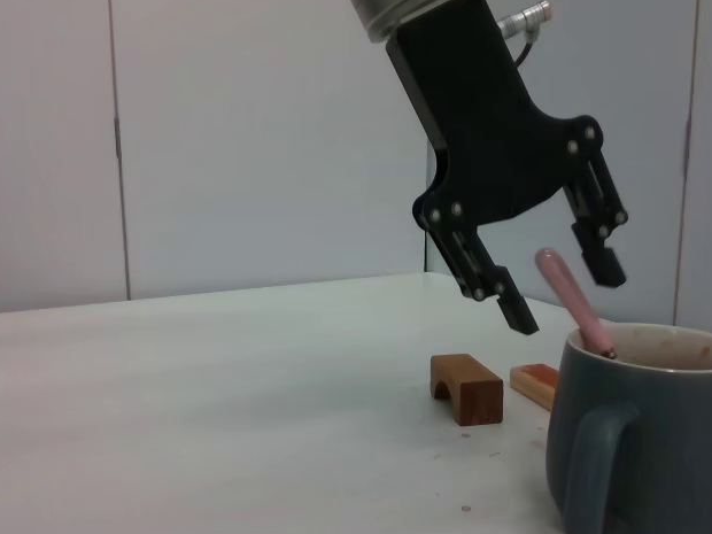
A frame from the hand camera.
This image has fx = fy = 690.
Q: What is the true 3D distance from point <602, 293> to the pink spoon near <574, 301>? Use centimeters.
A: 43.3 cm
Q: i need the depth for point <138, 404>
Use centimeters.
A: 48.9 cm
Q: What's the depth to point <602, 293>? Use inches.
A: 29.0 in
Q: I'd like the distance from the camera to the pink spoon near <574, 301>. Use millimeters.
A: 333 mm
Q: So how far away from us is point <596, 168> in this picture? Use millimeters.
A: 324 mm
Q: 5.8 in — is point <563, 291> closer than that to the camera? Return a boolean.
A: false
